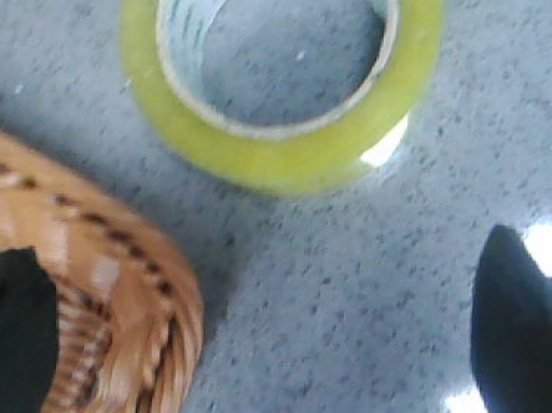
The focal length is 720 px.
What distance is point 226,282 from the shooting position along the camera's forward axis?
0.279 meters

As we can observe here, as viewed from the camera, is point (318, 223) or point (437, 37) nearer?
point (437, 37)

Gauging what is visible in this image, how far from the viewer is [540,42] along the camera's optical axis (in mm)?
269

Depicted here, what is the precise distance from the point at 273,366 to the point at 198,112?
0.326ft

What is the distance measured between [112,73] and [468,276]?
0.162 metres

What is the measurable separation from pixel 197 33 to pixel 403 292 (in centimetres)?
12.7

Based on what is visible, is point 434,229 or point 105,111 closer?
point 434,229

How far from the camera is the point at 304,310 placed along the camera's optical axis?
0.897 feet

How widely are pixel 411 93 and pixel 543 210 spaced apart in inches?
2.92

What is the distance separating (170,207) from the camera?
11.27 inches

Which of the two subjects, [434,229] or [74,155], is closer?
[434,229]

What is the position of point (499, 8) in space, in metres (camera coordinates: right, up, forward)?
(0.086, 0.076, 0.273)

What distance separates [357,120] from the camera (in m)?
0.229

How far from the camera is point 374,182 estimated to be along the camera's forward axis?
274 millimetres

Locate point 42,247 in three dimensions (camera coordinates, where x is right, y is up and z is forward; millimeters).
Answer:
(-81, -14, 254)

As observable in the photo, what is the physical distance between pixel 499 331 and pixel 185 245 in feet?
0.624

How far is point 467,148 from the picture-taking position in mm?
270

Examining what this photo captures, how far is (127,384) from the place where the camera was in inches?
8.57

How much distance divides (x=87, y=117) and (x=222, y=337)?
105 millimetres

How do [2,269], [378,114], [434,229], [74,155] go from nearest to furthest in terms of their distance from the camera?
1. [2,269]
2. [378,114]
3. [434,229]
4. [74,155]

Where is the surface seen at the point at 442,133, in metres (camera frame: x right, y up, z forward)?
(0.063, 0.028, 0.272)

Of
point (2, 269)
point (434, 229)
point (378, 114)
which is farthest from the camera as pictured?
point (434, 229)

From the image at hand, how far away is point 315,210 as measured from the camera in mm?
277
